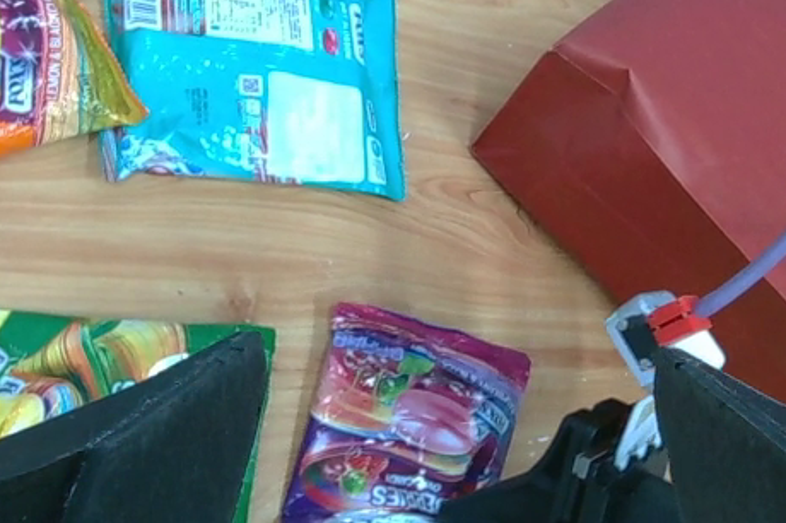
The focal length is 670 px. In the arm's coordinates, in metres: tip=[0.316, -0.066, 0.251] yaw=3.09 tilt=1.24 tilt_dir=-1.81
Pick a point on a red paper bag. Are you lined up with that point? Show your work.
Red paper bag: at (740, 88)
Spot straight below the gripper: (242, 425)
Offset right in the picture ≈ 0.244 m
Offset up in the picture ≈ 0.205 m
Picture right, in the arm's axes = (cos(yaw), sin(yaw)) = (cos(3.09), sin(3.09)) = (-0.999, 0.052)
Picture up, in the arm's axes = (-sin(yaw), cos(yaw)) = (-0.052, -0.999)
Move = offset right × picture right + offset up × picture up = 0.244 × (-0.999, 0.052) + 0.205 × (-0.052, -0.999) = (-0.254, -0.192) m
New position = tip + move = (0.316, -0.066) + (-0.254, -0.192) = (0.062, -0.258) m
Distance to move = √((-0.254)² + (-0.192)²) = 0.318 m
Lined up (within 0.02 m)? 0.318 ≥ 0.02, so no
